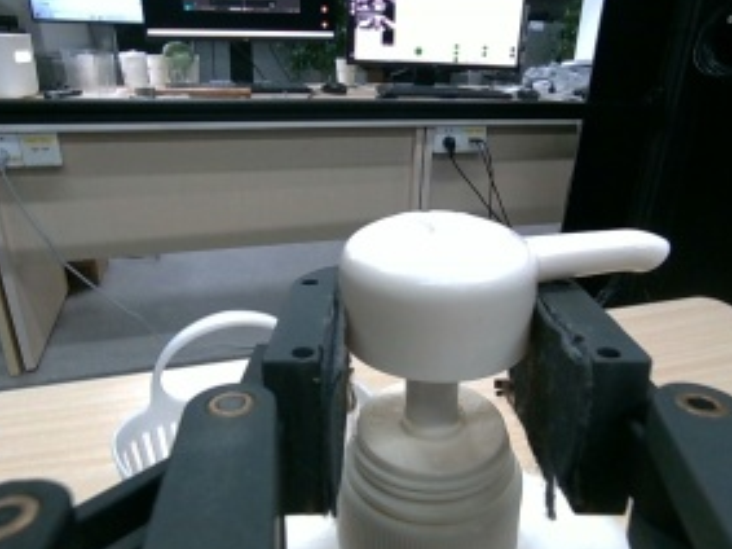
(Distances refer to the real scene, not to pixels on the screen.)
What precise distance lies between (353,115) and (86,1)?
10.446ft

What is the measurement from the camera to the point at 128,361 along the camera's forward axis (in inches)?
64.68

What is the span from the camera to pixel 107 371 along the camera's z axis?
159.5cm

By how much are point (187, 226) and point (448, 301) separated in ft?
5.17

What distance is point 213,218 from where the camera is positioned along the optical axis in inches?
62.42

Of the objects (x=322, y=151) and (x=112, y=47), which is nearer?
(x=322, y=151)

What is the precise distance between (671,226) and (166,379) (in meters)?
1.34

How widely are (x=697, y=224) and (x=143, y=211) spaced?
1430mm

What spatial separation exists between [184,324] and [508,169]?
3.820 ft

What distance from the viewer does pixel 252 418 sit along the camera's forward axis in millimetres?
70

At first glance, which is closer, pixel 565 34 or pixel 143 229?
pixel 143 229

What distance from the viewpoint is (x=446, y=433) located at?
9.5 cm

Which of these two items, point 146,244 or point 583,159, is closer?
point 583,159

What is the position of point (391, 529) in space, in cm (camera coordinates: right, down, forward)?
(0.4, 4.1, 9.0)

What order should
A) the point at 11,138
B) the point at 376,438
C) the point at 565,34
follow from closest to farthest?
the point at 376,438
the point at 11,138
the point at 565,34

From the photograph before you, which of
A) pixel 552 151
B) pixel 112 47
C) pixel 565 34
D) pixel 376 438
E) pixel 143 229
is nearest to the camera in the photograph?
pixel 376 438

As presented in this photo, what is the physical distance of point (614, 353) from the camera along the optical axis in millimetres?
78

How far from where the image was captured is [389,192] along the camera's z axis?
1.72m

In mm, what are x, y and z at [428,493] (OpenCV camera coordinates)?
(10, 35, 89)

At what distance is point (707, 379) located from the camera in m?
0.53

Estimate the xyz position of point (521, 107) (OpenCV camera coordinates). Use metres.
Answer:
(0.340, -0.365, 1.214)

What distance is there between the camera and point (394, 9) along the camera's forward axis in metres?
1.73
